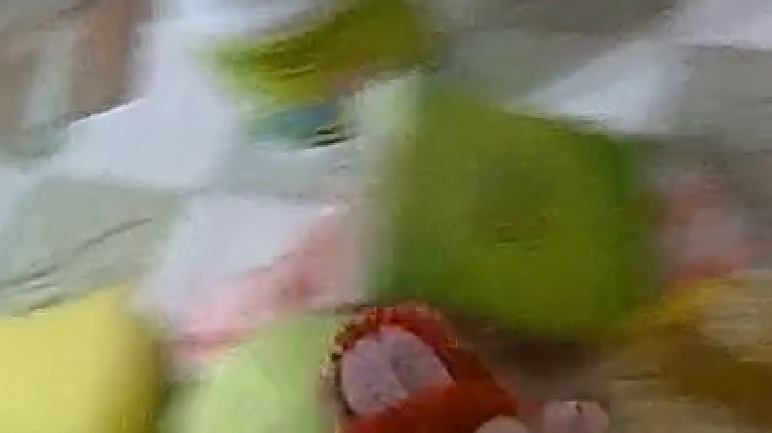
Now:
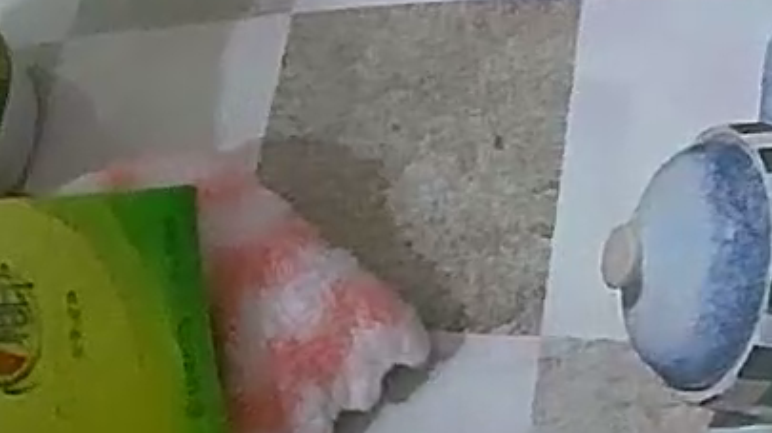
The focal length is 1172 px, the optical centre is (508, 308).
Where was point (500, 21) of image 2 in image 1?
out of view
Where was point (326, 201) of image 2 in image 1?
[699, 172]
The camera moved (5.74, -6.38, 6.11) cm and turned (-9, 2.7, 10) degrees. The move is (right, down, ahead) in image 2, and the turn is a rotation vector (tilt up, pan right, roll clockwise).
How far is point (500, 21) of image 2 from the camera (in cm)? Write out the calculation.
Match in image 1: out of view, so can't triangulate
Estimated depth ≈ 21.8 cm
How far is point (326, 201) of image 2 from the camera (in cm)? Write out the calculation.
Match in image 1: (699, 172)
Lens distortion: small
With the camera's turn undone = (699, 172) rotated by (9, -2.7, -10) degrees = (605, -45)
Shift in x = 605 - 326 = 279 px
Pixels from centre = 605 - 508 = 97 px
Depth = (focal length · move right - pixels from centre · move ahead) / shift = (1172 · 5.74 - 97 · 6.11) / 279 = (6727.28 - 592.67) / 279 = 6134.61 / 279 = 22.0 cm
